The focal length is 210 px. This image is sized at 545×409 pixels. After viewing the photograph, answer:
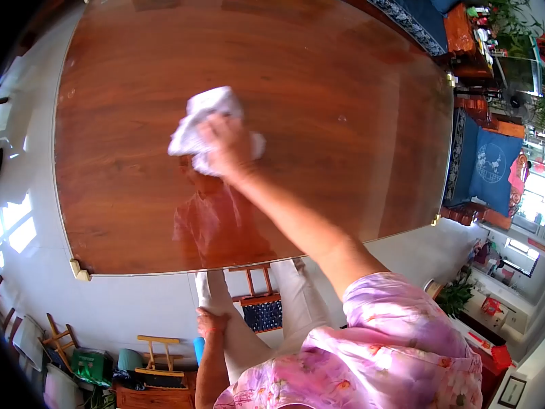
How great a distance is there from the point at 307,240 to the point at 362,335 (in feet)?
0.59

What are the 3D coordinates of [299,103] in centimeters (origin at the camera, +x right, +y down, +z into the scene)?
(5.8, -23.5, 44.7)

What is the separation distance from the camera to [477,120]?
1030 mm

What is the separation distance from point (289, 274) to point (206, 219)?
387 mm

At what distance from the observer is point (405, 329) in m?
0.14

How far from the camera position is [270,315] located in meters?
0.95

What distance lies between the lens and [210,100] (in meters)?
0.35

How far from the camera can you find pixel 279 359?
25.5 cm

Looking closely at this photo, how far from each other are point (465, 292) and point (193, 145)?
3.50 metres

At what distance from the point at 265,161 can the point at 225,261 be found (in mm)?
460

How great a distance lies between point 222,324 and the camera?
1.674ft

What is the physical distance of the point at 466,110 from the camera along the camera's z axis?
920mm

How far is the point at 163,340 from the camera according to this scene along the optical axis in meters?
1.12

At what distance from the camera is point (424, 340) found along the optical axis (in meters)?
0.12

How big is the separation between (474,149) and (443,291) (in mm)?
2148

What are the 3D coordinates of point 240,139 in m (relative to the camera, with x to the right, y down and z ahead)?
(-0.060, -0.119, 0.368)

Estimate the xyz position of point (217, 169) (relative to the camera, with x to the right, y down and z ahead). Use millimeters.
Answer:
(-107, -67, 390)
